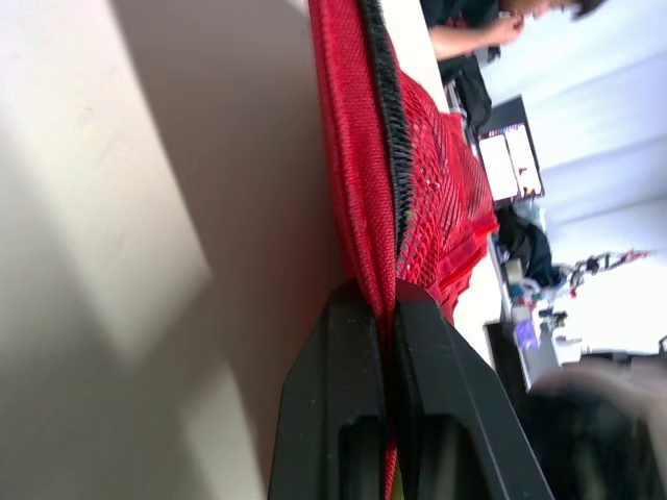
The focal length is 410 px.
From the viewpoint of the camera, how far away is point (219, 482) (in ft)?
0.307

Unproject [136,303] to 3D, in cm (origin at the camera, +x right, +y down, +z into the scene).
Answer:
(-4.4, 1.1, 8.9)

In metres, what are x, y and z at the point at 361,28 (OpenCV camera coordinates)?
(0.004, -0.045, 0.080)

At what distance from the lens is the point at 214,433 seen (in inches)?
3.76

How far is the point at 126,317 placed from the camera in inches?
3.39

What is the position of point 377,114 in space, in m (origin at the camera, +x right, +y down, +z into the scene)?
(0.007, -0.027, 0.077)

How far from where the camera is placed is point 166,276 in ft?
0.318

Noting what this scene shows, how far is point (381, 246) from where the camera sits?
0.242 ft

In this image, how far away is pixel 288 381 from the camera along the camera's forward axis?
6.4cm

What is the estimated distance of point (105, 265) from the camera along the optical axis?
8.6 cm

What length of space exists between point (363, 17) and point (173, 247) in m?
0.068

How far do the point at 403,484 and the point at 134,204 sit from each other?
0.083m

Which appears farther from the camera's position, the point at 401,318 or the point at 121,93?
the point at 121,93

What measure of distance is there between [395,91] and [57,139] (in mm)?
72

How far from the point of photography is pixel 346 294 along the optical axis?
75 millimetres

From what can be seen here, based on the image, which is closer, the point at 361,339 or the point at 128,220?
the point at 361,339

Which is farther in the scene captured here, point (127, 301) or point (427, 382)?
point (127, 301)

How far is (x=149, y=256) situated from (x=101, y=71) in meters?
0.049

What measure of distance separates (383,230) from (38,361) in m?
0.066

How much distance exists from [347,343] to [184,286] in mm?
52

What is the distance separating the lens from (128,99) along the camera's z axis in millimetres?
104
